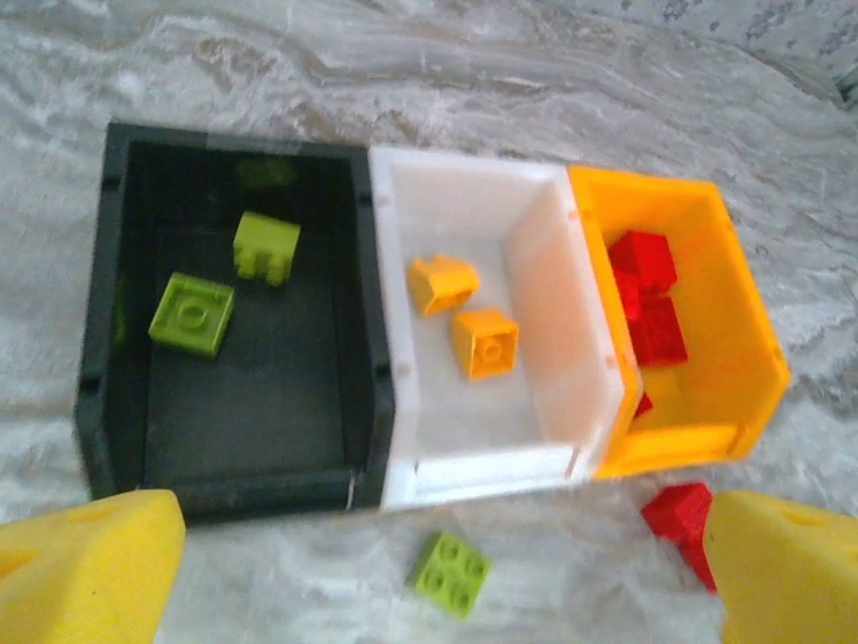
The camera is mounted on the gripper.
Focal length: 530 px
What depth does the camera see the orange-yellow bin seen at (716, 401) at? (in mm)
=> 347
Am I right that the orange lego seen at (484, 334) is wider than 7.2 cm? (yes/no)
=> no
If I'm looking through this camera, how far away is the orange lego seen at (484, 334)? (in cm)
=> 30.9
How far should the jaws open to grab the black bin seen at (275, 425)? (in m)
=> 0.119
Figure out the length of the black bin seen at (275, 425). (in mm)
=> 177
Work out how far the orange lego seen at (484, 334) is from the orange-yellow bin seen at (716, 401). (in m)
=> 0.169
